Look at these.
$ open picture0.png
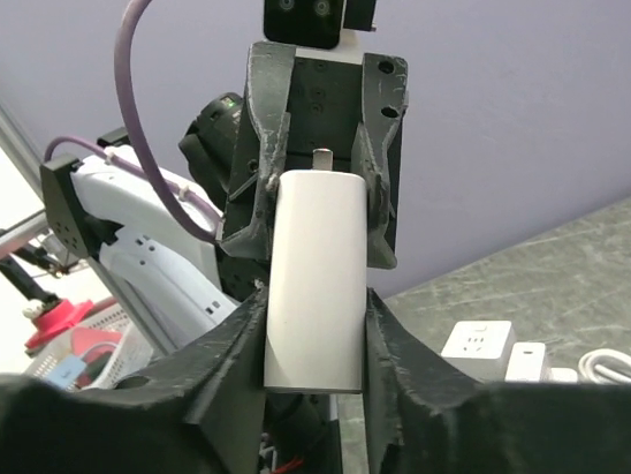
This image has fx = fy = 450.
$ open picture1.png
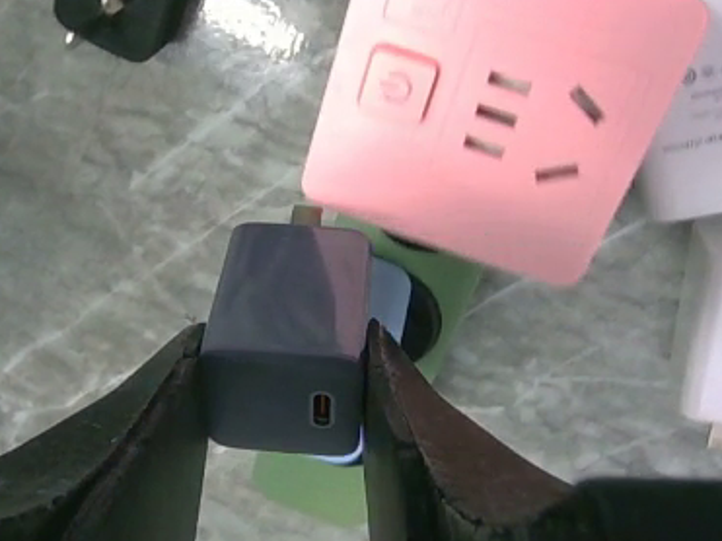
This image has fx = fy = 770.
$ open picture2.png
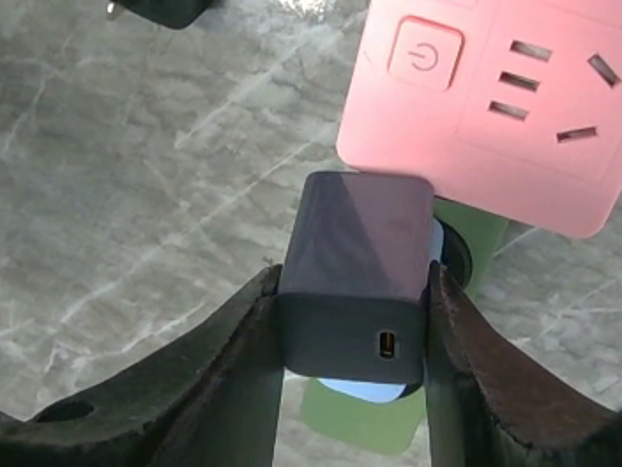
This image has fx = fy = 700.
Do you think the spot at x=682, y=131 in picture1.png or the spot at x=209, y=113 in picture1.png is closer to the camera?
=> Going with the spot at x=682, y=131 in picture1.png.
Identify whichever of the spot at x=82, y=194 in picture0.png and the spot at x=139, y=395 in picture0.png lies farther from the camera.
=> Looks like the spot at x=82, y=194 in picture0.png.
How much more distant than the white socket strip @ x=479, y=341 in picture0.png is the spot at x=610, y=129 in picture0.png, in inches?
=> Around 10.4 in deeper.
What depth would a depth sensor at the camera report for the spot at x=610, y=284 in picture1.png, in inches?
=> 9.9 in, roughly.
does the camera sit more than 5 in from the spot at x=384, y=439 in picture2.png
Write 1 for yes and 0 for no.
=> 1
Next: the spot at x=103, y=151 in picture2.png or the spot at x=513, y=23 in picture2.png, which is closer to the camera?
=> The spot at x=513, y=23 in picture2.png is in front.
